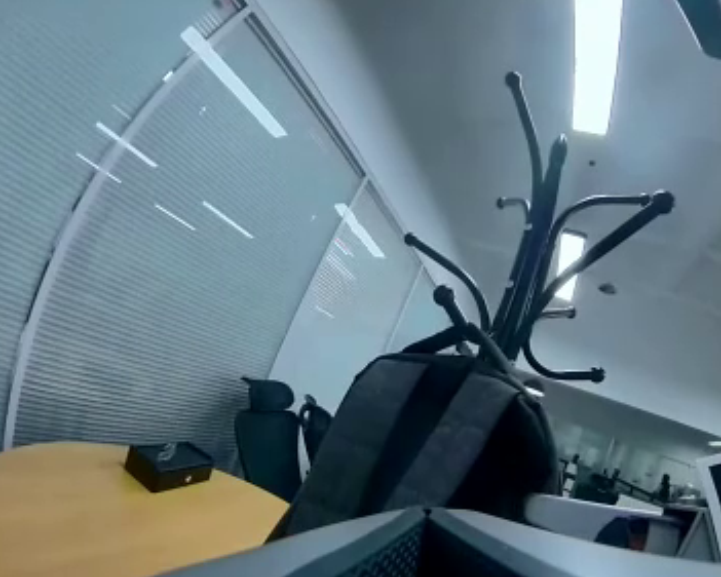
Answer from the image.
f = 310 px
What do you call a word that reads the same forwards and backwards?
A palindrome.
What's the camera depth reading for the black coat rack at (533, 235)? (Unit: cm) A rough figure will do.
The depth is 37 centimetres.
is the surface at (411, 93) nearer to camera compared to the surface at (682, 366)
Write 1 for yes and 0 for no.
1
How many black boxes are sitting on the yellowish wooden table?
There is one black box on the table.
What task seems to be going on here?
No clear task can be seen; the camera is just looking up across an office, and nothing is being handled.
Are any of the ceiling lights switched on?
Yes, they are on.
